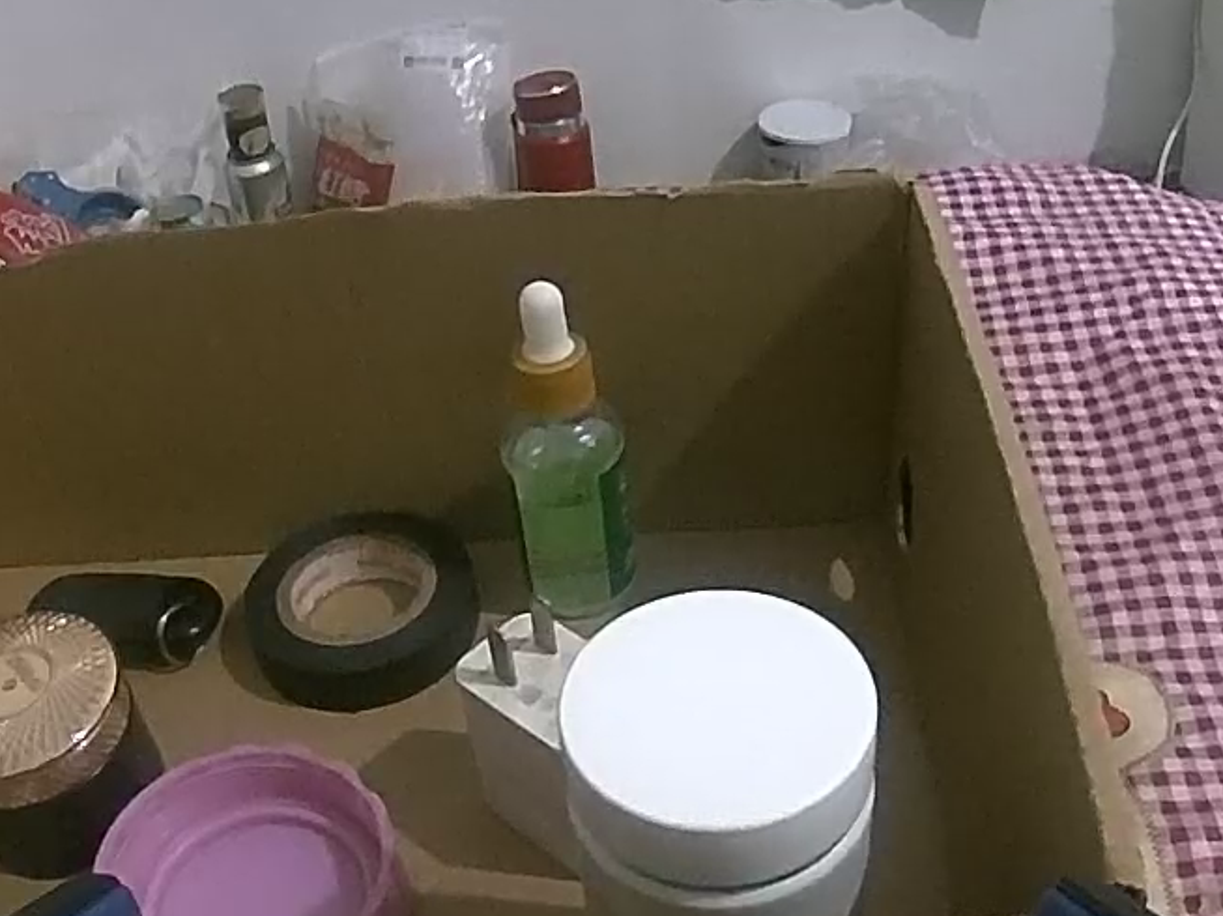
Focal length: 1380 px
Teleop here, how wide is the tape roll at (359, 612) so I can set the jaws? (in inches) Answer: 2.6 in or so.
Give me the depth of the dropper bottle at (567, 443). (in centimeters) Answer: Depth: 35.7 cm.
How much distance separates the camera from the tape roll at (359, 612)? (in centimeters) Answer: The depth is 40.0 cm.
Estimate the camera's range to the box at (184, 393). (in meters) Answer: Approximately 0.405 m.
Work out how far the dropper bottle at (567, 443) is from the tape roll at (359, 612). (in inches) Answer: Roughly 3.4 in in a straight line.
